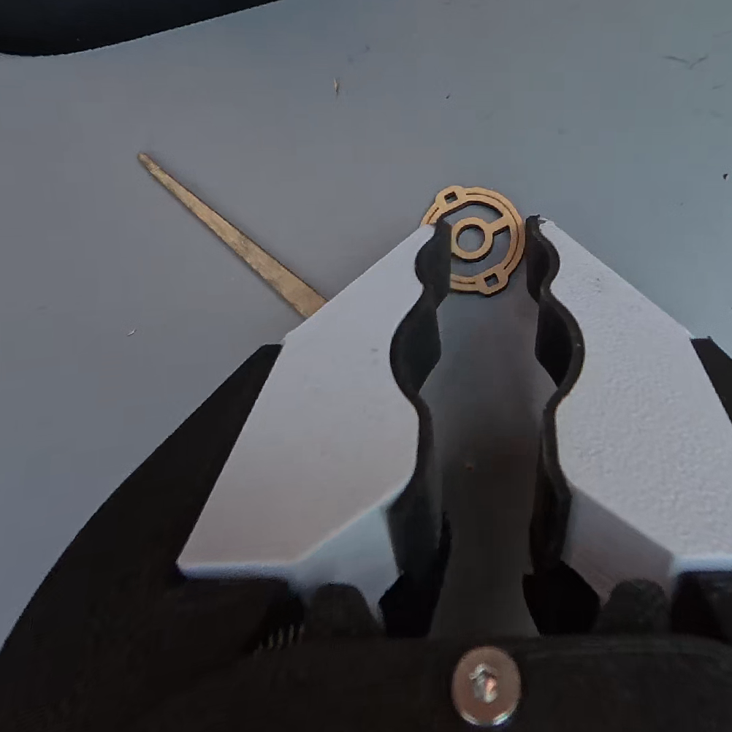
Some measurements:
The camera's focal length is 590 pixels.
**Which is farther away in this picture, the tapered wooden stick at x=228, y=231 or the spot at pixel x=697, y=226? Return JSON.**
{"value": "tapered wooden stick at x=228, y=231"}

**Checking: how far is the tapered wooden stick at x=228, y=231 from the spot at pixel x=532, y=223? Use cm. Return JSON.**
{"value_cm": 9}

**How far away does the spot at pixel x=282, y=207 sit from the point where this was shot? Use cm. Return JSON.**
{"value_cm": 17}

